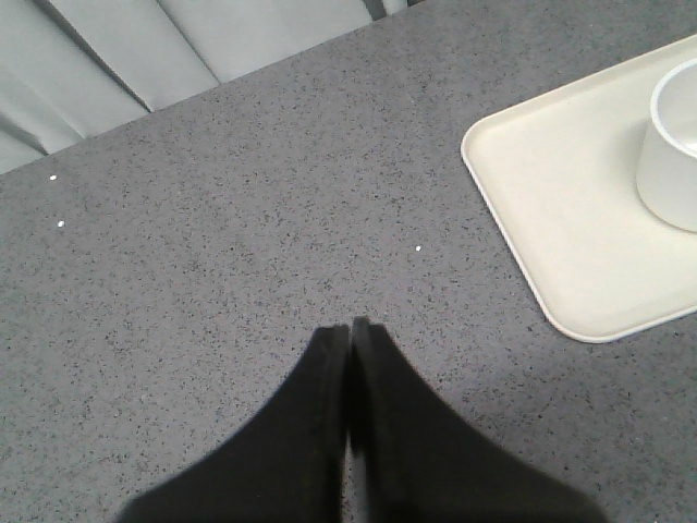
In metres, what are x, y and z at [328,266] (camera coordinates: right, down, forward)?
(-0.018, 0.025, 0.458)

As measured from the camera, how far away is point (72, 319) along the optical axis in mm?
507

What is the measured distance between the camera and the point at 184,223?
0.529m

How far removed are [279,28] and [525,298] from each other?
1.290ft

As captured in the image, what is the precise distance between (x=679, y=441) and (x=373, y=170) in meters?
0.310

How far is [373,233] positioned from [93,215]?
31.3cm

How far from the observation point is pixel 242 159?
21.73 inches

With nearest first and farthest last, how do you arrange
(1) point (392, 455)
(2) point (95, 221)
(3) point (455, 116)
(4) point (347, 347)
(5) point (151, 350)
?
(1) point (392, 455) < (4) point (347, 347) < (5) point (151, 350) < (3) point (455, 116) < (2) point (95, 221)

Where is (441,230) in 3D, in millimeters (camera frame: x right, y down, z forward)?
(77, -6, 444)

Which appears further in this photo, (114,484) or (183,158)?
(183,158)

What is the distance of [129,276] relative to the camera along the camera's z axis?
1.690 ft

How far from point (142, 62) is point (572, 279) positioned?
1.558 feet

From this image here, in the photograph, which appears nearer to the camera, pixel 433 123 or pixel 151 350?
pixel 151 350

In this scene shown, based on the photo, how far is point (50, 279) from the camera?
542mm

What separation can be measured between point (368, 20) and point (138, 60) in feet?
0.834

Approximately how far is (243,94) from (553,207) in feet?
1.183

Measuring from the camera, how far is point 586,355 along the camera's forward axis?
36.3 centimetres

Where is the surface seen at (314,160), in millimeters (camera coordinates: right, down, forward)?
(-35, -75, 525)

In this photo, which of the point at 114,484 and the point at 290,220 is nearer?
the point at 114,484

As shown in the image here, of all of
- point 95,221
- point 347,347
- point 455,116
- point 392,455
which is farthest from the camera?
point 95,221

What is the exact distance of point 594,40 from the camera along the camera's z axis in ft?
1.640

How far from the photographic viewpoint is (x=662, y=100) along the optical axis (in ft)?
1.165

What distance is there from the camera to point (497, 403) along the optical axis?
36.4 cm
